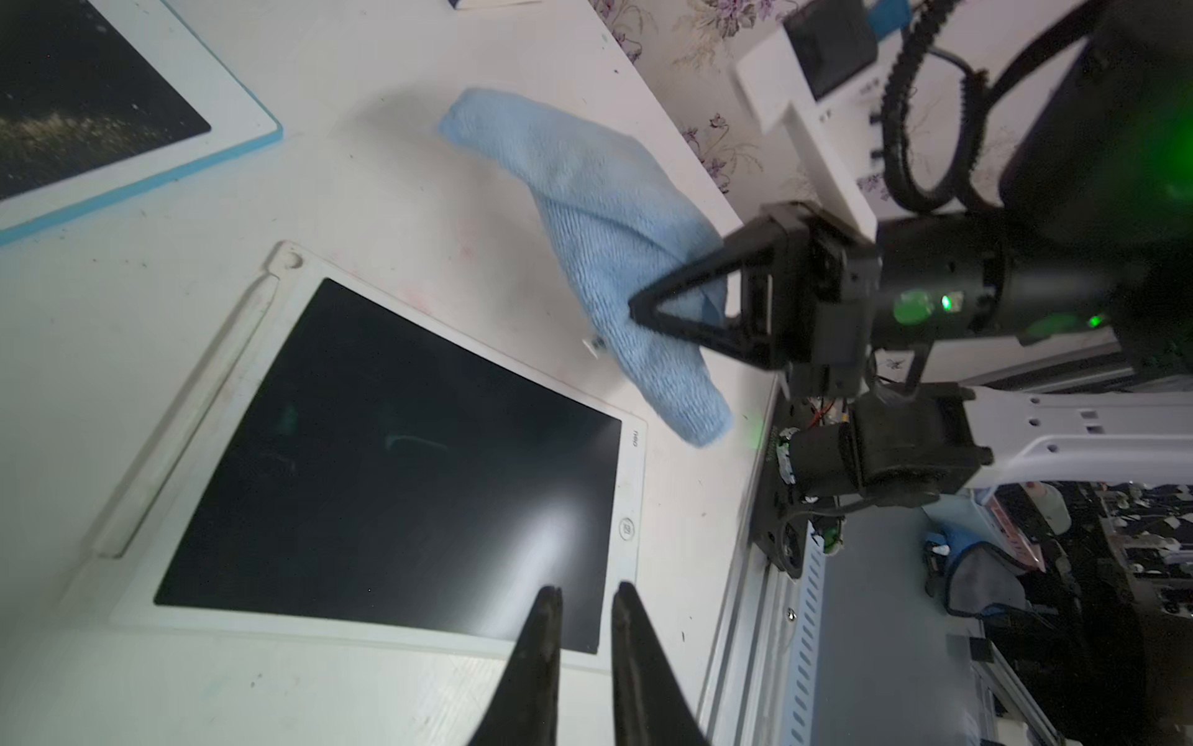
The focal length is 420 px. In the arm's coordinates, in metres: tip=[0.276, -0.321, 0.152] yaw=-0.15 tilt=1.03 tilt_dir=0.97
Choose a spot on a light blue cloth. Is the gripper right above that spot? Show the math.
Light blue cloth: pixel (627, 229)
Spot straight below the gripper: (413, 583)
Error right in the image: about 0.051 m
Error up in the image: about 0.152 m
Image right, in the arm's axes = (cos(yaw), sin(yaw)) = (cos(-0.15), sin(-0.15)) = (0.989, -0.149)
Image up, in the arm's axes = (-sin(yaw), cos(yaw)) = (0.149, 0.989)
Move = error right * image right + error up * image up = 0.051 * (0.989, -0.149) + 0.152 * (0.149, 0.989) = (0.073, 0.143) m
Goal = tip + move = (0.276, -0.321) + (0.073, 0.143) = (0.349, -0.178) m
Length of the move = sqrt(0.073^2 + 0.143^2) = 0.161 m
Lined up (within 0.02 m)? 0.161 >= 0.02, so no
